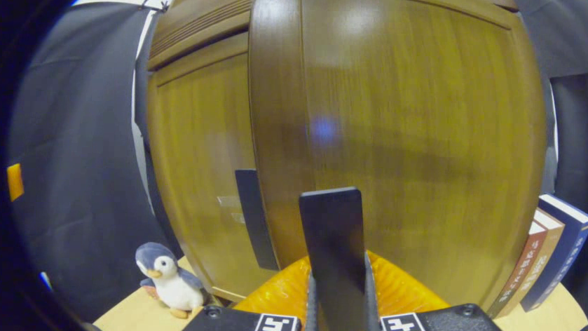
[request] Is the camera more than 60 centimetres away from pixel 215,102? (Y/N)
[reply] N
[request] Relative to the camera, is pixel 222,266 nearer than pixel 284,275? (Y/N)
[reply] N
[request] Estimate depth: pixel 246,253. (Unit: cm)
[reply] 32 centimetres
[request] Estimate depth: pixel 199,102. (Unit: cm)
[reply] 27 centimetres
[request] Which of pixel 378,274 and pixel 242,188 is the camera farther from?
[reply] Pixel 242,188
